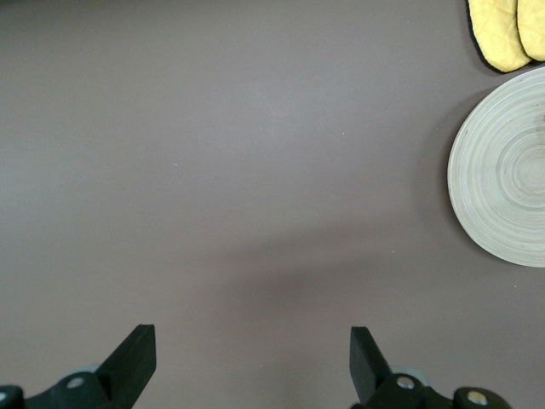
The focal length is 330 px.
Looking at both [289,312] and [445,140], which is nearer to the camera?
[445,140]

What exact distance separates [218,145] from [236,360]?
385mm

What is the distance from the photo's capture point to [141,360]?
135 millimetres

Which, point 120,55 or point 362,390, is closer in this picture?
point 362,390

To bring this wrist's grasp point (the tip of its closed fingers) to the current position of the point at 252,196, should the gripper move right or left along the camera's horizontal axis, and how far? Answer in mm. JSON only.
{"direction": "left", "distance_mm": 27}

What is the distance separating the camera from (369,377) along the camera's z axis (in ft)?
0.389

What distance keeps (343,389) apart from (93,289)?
1.602 feet

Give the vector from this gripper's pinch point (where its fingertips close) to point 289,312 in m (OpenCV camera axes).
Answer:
(0.035, 0.120, 0.412)

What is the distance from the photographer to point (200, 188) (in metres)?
0.555

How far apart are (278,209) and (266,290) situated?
14.5cm

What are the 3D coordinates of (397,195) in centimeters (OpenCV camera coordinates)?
(19.9, -2.1, 53.7)

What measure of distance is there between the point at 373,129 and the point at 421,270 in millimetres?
248

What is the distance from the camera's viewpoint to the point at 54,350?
61.8 centimetres

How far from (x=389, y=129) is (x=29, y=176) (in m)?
0.618

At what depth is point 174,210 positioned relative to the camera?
56.4 cm

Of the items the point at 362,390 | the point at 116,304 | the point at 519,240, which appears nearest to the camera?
the point at 362,390

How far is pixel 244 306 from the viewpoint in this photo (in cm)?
58.0

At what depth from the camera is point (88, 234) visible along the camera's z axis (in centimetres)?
58.0

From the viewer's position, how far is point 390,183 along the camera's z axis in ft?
1.756

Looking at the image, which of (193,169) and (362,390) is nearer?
(362,390)

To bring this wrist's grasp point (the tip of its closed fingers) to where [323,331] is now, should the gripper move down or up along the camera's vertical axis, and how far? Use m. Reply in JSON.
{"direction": "down", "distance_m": 0.153}

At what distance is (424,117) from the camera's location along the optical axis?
0.517 meters

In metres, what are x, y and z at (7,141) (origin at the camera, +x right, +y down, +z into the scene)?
(-0.463, -0.115, 0.565)

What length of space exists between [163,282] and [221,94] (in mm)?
339

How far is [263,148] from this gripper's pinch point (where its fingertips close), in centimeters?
40.8

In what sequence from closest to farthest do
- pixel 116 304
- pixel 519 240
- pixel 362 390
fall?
pixel 362 390 → pixel 519 240 → pixel 116 304

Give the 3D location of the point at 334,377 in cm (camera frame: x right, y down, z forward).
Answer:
(10.6, 30.4, 58.9)
